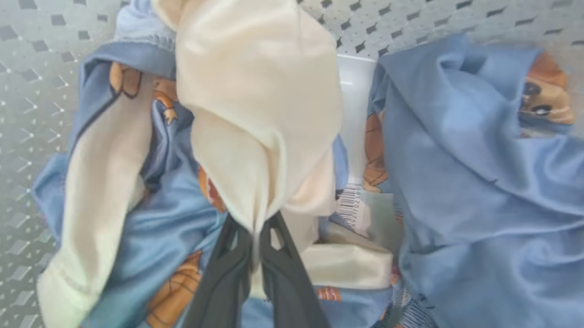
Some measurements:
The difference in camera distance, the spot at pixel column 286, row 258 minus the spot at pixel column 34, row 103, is -46 mm.
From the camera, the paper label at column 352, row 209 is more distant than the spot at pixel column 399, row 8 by 70 mm.
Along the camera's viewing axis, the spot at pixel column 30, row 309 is 134 mm out.
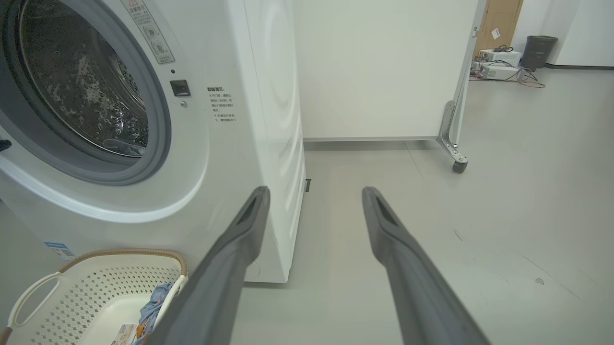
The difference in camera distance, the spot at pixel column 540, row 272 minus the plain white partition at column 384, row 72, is -312 mm.
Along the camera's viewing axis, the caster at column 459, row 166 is 844 mm out.
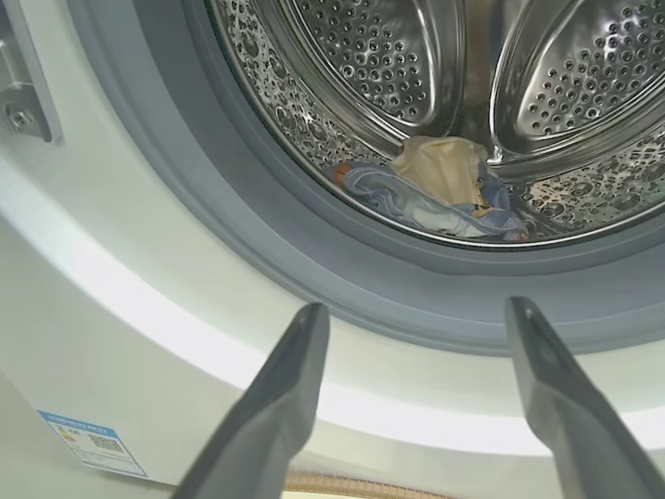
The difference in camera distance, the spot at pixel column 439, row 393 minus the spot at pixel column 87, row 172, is 47 mm.
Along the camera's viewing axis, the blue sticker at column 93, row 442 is 404 mm out.
